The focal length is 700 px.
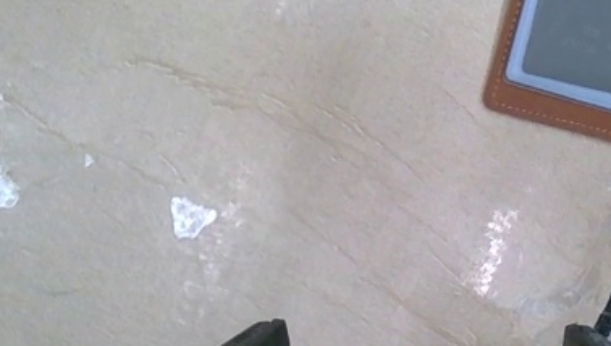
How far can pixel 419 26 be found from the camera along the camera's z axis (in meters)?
0.271

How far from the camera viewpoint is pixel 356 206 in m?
0.284

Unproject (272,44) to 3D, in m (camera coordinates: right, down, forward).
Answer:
(-0.011, -0.048, 0.274)

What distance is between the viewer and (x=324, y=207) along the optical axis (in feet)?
0.935

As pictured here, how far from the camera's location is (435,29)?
0.271 metres

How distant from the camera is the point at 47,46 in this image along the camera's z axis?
0.912 ft

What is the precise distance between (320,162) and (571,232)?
11.0cm

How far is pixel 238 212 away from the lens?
28.6 centimetres

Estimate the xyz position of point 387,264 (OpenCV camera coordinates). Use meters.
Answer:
(0.034, 0.038, 0.288)

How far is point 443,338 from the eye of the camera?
0.963ft

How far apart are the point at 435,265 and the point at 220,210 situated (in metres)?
0.090

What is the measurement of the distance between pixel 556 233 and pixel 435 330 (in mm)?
67

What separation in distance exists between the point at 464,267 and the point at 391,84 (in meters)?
0.082

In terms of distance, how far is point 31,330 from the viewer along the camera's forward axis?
298mm

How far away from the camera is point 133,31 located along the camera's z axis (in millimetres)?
276

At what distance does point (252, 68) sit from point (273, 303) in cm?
9.4

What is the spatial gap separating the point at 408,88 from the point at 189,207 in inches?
3.83

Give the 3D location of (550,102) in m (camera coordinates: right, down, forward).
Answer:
(0.097, -0.029, 0.268)
